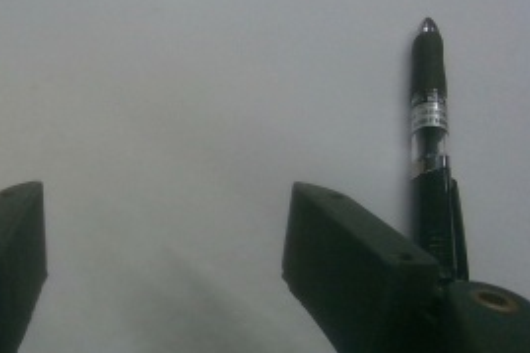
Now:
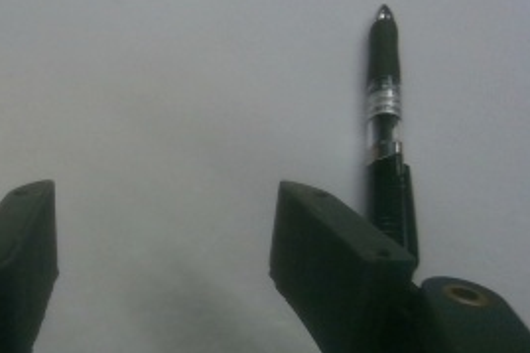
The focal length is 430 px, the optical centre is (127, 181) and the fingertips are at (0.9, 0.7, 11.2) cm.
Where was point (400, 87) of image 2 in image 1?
[447, 101]
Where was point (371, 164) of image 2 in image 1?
[416, 178]
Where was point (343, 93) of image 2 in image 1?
[385, 105]
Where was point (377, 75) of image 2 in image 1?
[421, 88]
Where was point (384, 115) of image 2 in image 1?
[430, 128]
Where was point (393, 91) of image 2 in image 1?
[439, 104]
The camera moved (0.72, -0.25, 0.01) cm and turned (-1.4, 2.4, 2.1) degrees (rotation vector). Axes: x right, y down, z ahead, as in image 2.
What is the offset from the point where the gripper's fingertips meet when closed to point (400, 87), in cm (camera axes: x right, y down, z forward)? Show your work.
Same point in image 1: (447, 101)
Lens distortion: small
Without the rotation = (447, 101) rotated by (1.4, -2.4, -2.1) degrees = (418, 82)
Parallax in x = 418 - 400 = 18 px
Pixels from centre = 418 - 127 = 291 px
Depth = (focal length · move right - pixels from centre · move ahead) / parallax = (430 · 0.72 - 291 · 0.01) / 18 = (309.6 - 2.91) / 18 = 306.69 / 18 = 17.0 cm
Right of the camera = (x - centre x) · depth / focal length = (400 - 127) · 17.0 / 430 = 10.8 cm
Down from the camera = (y - centre y) · depth / focal length = (87 - 181) · 17.0 / 430 = -3.7 cm
From the fingertips = (right, down, depth) - fingertips = (10.8, -3.7, 17.0) - (0.9, 0.7, 11.2) = (9.9, -4.4, 5.8) cm
Between the fingers? no
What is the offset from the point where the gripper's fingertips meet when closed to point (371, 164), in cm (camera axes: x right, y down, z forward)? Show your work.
Same point in image 1: (416, 178)
Lens distortion: small
Without the rotation = (416, 178) rotated by (1.4, -2.4, -2.1) degrees = (390, 158)
Parallax in x = 390 - 371 = 19 px
Pixels from centre = 390 - 127 = 263 px
Depth = (focal length · move right - pixels from centre · move ahead) / parallax = (430 · 0.72 - 263 · 0.01) / 19 = (309.6 - 2.63) / 19 = 306.97 / 19 = 16.2 cm
Right of the camera = (x - centre x) · depth / focal length = (371 - 127) · 16.2 / 430 = 9.2 cm
Down from the camera = (y - centre y) · depth / focal length = (164 - 181) · 16.2 / 430 = -0.6 cm
From the fingertips = (right, down, depth) - fingertips = (9.2, -0.6, 16.2) - (0.9, 0.7, 11.2) = (8.3, -1.3, 5.0) cm
Between the fingers? no
